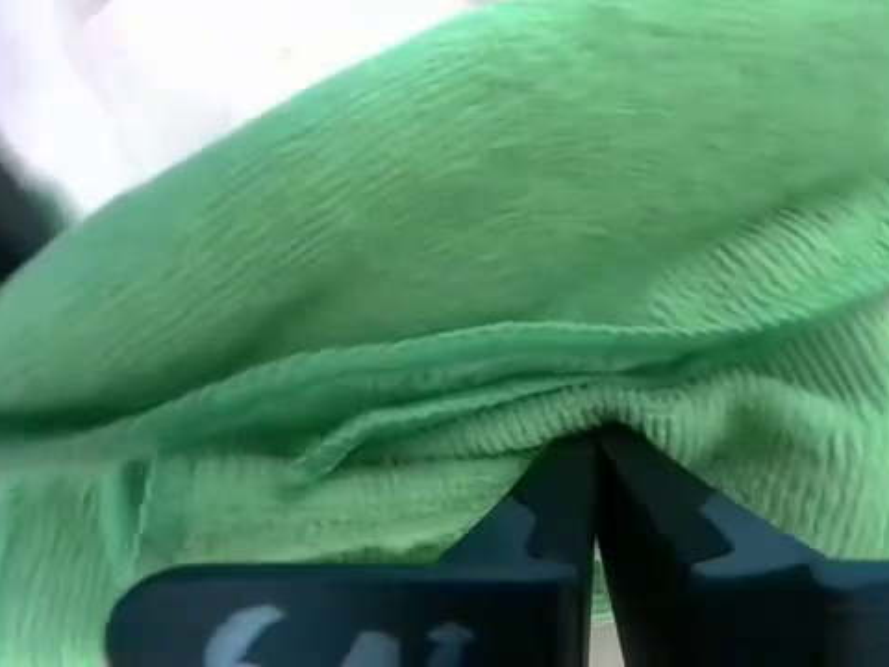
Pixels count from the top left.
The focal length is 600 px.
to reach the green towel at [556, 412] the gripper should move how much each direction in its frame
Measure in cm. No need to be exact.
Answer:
1 centimeter left, then 1 centimeter up, then 1 centimeter back
